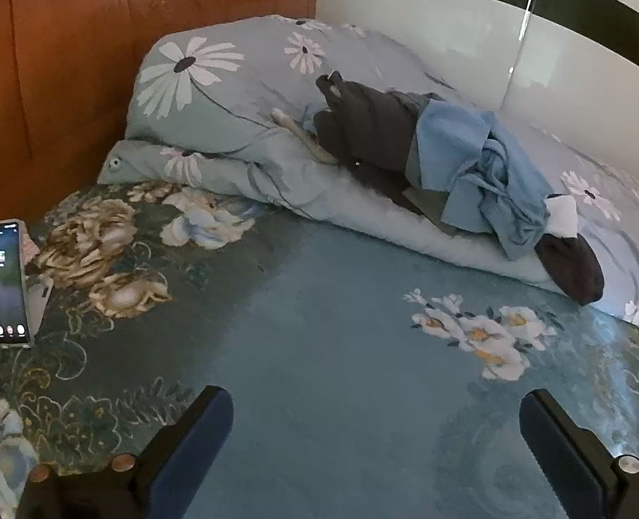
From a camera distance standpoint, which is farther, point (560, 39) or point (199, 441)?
point (560, 39)

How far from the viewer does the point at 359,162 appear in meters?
0.555

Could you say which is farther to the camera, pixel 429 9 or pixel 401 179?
pixel 429 9

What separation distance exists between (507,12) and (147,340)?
5.540ft

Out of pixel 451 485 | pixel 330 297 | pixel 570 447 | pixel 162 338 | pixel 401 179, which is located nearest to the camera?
pixel 570 447

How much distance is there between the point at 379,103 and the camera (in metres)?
0.529

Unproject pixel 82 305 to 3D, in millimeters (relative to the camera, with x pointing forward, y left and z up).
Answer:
(422, 349, -57)

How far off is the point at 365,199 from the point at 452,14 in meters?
1.266

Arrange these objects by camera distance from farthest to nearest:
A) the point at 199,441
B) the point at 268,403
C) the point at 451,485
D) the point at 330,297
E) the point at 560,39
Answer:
1. the point at 560,39
2. the point at 330,297
3. the point at 268,403
4. the point at 451,485
5. the point at 199,441

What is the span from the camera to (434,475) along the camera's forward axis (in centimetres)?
28.9

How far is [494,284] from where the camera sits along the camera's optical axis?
50.1 centimetres

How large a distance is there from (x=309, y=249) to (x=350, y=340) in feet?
0.564

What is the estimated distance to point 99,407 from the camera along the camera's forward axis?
0.315 metres

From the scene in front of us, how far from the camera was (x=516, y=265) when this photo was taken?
1.612 ft

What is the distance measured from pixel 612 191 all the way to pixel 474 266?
75.8cm

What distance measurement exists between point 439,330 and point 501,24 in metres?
1.462

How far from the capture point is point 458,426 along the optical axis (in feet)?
1.088

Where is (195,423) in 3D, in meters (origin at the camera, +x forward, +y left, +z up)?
(0.089, 0.037, -0.046)

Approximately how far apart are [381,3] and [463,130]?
1194 millimetres

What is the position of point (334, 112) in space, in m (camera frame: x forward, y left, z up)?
(0.548, -0.019, 0.244)

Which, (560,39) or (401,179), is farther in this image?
(560,39)

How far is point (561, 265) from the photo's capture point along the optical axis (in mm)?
463

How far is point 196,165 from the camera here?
614 millimetres
